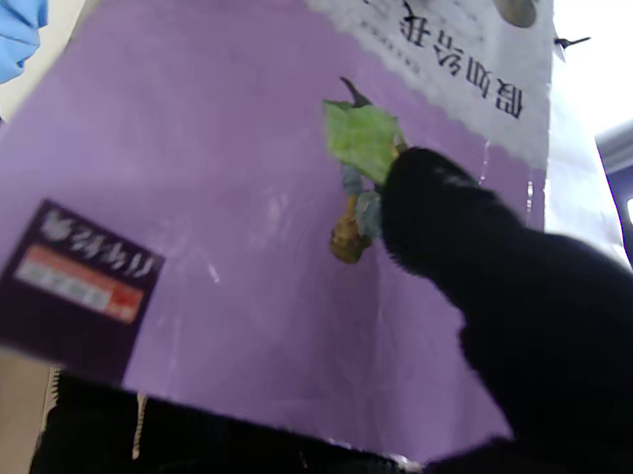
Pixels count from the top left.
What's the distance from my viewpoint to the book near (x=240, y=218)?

The camera is 0.087 m from the book near (x=240, y=218).

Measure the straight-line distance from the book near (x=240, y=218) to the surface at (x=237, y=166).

Straight line: 0.014 m.

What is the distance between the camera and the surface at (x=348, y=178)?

I'd estimate 0.104 m.

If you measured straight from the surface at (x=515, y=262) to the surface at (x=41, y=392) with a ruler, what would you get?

~0.517 m

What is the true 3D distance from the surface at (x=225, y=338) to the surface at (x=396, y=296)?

About 0.049 m apart.

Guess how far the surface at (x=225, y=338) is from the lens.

0.080 m from the camera.

